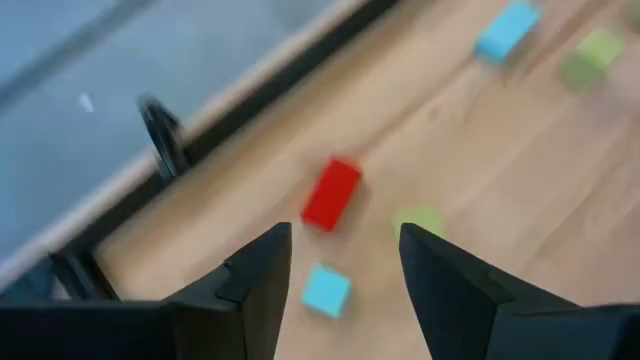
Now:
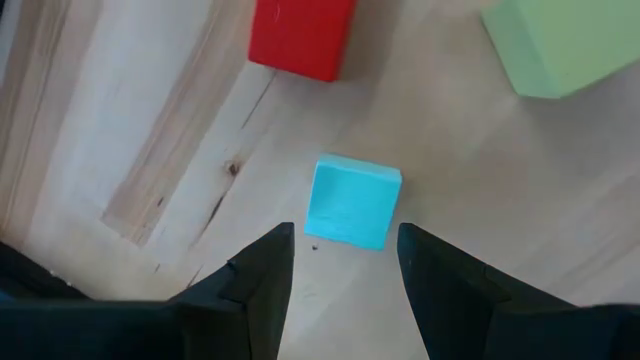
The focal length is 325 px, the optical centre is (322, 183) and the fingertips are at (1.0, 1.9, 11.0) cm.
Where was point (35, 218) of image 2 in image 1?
[140, 275]
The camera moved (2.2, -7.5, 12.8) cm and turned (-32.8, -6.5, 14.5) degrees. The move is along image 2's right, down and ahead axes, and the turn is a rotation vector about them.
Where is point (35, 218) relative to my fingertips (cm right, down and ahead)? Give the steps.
In image 1: (140, 275)
Lens distortion: small
Without the rotation = (140, 275) rotated by (32.8, 6.5, -14.5) degrees = (194, 122)
Shift in x = 194 - 35 = 159 px
Pixels from centre = 194 - 322 = -128 px
Depth = (focal length * move right - pixels from centre * move ahead) / shift = (325 * 2.2 - (-128) * 12.8) / 159 = (715 - (-1638.4)) / 159 = 2353.4 / 159 = 14.8 cm
Right of the camera ≈ -13.3 cm
Down from the camera ≈ 1.6 cm
Offset = (right, down, depth) - fingertips = (-13.3, 1.6, 14.8) - (1.0, 1.9, 11.0) = (-14.3, -0.3, 3.8) cm
Between the fingers? no
